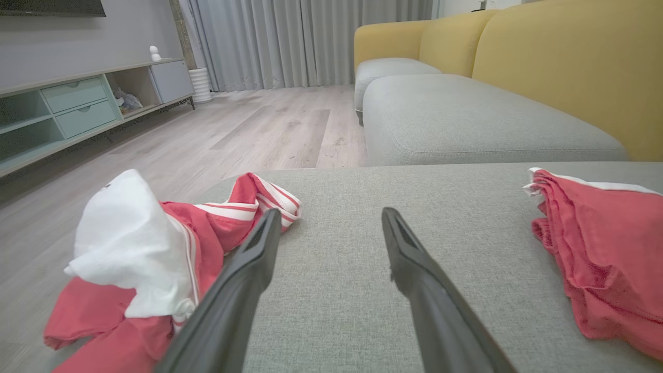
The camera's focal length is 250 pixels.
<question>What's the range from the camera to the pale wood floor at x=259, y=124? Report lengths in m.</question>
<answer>2.018 meters.</answer>
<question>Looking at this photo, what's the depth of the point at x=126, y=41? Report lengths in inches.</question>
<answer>86.0 inches.</answer>
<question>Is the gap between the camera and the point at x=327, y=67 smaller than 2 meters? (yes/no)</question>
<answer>No.</answer>
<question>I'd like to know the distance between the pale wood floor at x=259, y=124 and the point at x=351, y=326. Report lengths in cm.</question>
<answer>204.0 centimeters.</answer>
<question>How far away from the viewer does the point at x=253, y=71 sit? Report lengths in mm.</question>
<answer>3454 millimeters.</answer>
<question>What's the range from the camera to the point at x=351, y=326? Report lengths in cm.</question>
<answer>19.0 centimeters.</answer>
